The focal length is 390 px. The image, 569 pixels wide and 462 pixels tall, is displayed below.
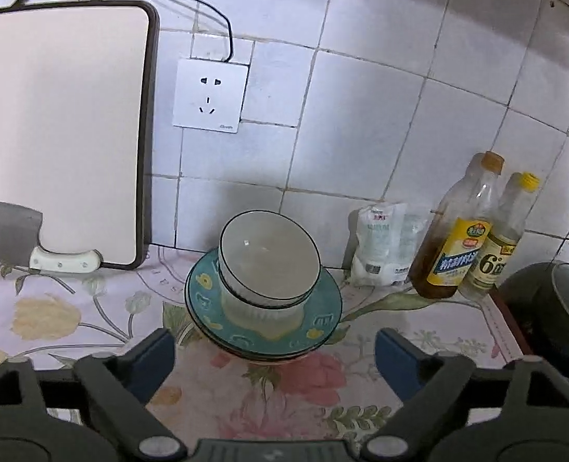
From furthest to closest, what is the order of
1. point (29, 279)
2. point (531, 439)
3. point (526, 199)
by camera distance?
point (526, 199) → point (29, 279) → point (531, 439)

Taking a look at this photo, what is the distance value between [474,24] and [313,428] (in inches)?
21.69

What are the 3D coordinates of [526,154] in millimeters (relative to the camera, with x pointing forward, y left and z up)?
(547, -404, 131)

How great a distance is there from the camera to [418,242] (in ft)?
2.08

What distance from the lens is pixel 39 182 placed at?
0.46 m

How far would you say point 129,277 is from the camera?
20.54 inches

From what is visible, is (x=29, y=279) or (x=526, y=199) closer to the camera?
(x=29, y=279)

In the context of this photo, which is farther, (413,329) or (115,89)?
(413,329)

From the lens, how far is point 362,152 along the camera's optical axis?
53.3cm

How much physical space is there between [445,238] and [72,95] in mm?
578

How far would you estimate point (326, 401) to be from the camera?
43.1 centimetres

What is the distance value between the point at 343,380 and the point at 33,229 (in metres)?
0.48

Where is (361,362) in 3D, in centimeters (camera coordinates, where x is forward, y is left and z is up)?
(49.0, -10.3, -17.5)

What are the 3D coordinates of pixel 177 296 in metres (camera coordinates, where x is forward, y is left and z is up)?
(0.516, 0.148, -0.090)

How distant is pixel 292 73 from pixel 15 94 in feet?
1.19

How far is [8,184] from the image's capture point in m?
0.45

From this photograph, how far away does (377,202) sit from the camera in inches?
23.00

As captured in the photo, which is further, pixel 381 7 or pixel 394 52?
pixel 394 52

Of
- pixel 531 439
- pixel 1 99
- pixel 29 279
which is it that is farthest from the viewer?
pixel 29 279

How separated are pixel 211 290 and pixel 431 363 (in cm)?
42.5

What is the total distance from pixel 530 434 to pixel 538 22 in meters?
0.60

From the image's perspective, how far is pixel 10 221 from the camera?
465 millimetres

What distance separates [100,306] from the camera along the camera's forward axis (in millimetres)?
469
